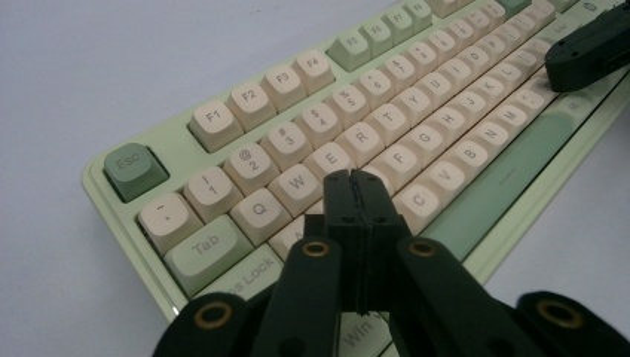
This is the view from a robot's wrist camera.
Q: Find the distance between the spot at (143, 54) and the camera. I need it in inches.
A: Around 8 inches.
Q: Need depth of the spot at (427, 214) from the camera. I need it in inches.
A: Around 5 inches.
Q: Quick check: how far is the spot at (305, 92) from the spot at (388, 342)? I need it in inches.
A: Around 5 inches.
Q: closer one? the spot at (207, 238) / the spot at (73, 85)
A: The spot at (207, 238).
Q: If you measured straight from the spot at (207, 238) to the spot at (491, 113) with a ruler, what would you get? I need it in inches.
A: Around 6 inches.
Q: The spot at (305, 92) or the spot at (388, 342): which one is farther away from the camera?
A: The spot at (305, 92).
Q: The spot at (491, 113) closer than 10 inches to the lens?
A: Yep.
